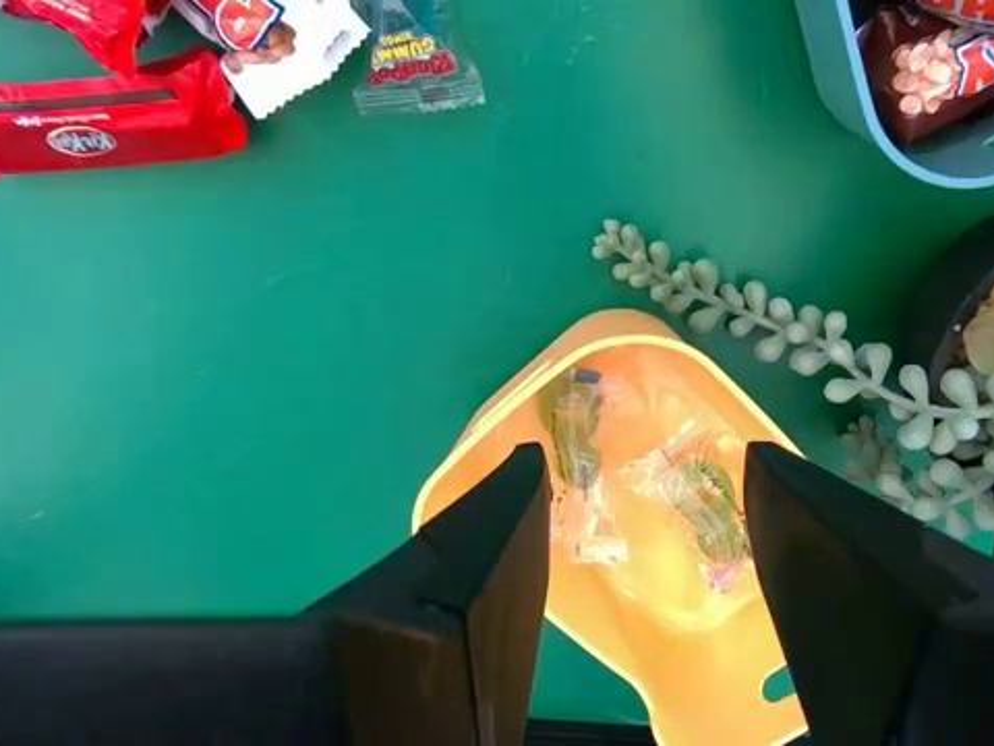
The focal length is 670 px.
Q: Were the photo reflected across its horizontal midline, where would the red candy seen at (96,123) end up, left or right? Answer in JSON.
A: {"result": "left"}
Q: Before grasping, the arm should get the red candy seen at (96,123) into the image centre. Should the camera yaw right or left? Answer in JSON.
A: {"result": "left"}
